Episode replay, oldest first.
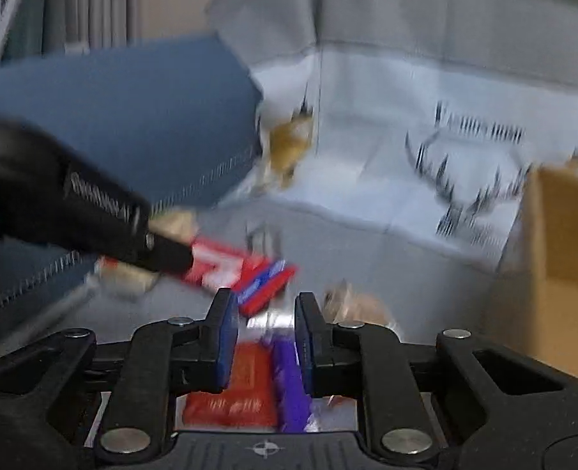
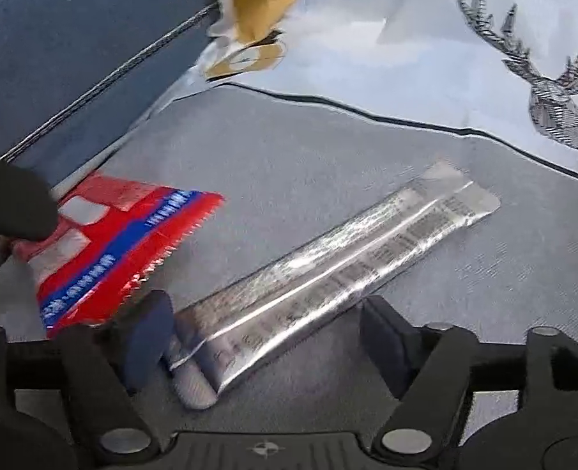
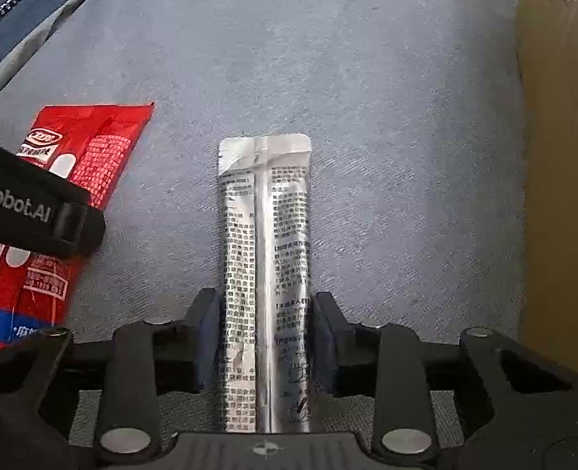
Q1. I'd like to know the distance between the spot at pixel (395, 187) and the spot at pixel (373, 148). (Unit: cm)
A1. 2.3 centimeters

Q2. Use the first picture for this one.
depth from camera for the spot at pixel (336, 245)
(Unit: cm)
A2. 47.6 centimeters

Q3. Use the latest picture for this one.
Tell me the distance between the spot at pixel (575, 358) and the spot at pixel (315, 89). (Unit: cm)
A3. 17.5 centimeters

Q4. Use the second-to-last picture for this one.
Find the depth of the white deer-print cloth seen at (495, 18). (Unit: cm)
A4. 34.2 centimeters

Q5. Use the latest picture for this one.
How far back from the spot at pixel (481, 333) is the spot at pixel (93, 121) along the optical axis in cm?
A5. 12.9 centimeters

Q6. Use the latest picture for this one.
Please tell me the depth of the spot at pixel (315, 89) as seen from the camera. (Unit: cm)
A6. 23.4 centimeters

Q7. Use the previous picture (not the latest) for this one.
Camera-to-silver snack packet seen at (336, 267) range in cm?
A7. 18.0 centimeters

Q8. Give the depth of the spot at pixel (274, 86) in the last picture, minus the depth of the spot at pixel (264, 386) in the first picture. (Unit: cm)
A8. -7.2 centimeters

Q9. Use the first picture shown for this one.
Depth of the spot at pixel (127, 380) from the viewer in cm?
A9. 7.5 centimeters

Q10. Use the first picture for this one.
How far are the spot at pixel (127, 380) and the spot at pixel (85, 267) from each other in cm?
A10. 32.8 centimeters

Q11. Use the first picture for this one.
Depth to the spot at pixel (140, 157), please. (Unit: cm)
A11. 40.6 centimeters

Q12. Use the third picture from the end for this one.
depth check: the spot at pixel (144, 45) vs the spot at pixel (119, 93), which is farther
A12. The spot at pixel (144, 45)

